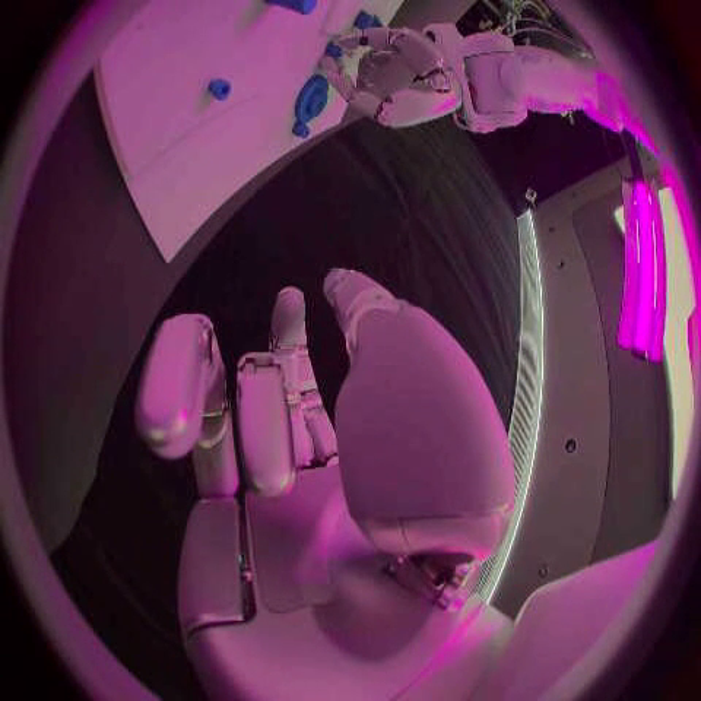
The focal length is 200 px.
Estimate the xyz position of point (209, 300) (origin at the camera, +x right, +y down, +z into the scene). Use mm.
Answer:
(-193, -56, 234)

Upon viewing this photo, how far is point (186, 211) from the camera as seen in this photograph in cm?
14.3

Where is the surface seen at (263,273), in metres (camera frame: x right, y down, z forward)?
(-0.127, -0.094, 0.280)

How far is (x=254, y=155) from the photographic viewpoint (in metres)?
0.185

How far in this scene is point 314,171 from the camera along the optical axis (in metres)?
0.319

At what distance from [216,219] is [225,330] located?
127 mm

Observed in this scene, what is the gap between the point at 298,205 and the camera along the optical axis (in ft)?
1.006

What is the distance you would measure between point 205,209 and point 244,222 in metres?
0.088

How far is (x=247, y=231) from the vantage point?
25.9 centimetres

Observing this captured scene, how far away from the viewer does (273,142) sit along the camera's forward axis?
7.68 inches

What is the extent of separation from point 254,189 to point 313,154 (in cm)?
15.1

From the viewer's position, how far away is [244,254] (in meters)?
0.261

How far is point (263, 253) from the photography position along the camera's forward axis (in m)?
0.278
